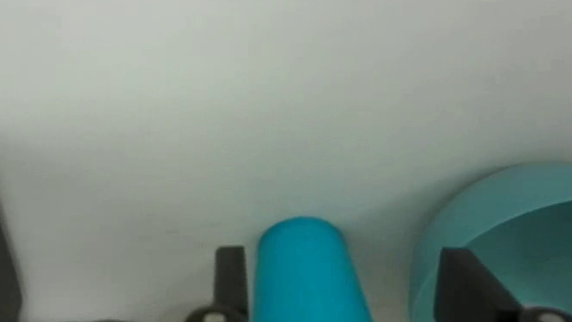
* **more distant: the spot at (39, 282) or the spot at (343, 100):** The spot at (39, 282).
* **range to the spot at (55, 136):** 377 mm.
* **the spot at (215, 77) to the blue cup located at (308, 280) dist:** 131 mm.
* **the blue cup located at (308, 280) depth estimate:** 372 mm.
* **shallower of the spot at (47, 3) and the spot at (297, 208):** The spot at (47, 3).
